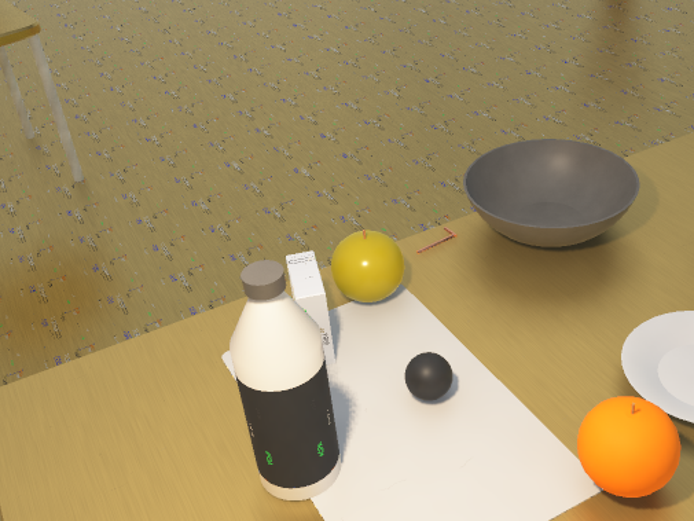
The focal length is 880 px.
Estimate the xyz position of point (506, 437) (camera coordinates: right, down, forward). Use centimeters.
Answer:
(13.5, 15.0, 73.5)

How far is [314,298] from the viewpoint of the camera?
787 millimetres

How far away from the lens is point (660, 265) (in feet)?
2.978

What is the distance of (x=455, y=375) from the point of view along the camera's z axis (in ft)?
2.634

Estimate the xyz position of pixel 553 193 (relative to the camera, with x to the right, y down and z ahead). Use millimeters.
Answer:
(245, -80, 1030)

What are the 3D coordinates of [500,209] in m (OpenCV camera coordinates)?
(0.179, -0.059, 1.009)

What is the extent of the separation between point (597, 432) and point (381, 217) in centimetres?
162.5

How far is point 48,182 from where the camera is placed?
2580 millimetres

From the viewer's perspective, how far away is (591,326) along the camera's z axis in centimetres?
84.1

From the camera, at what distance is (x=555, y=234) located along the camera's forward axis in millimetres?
891

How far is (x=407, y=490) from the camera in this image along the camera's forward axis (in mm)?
702

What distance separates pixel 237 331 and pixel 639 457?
30.7 centimetres

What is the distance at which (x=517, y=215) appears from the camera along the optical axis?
1.006m

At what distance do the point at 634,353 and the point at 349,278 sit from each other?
11.02 inches

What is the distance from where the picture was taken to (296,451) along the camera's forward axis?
67.3 cm
